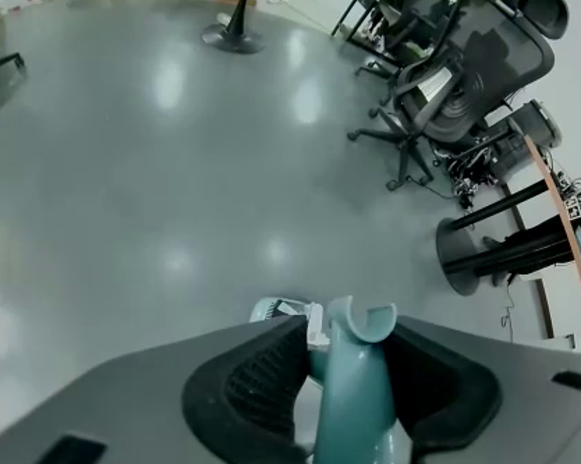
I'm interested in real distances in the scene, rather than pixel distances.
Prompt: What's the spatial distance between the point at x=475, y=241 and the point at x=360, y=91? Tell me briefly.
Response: Around 5.3 feet.

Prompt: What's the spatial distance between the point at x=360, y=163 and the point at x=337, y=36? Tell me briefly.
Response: Around 6.1 feet.

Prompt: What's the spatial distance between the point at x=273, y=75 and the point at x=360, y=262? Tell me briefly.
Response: Around 4.1 feet.

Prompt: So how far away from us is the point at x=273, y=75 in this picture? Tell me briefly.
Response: It's about 3.9 feet away.

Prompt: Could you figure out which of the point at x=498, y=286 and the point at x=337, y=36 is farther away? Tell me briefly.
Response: Looks like the point at x=337, y=36.

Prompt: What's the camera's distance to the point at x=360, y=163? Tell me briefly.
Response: 3.8 feet or so.

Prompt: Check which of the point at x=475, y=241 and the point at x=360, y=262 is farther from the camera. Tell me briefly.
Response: I think the point at x=475, y=241.

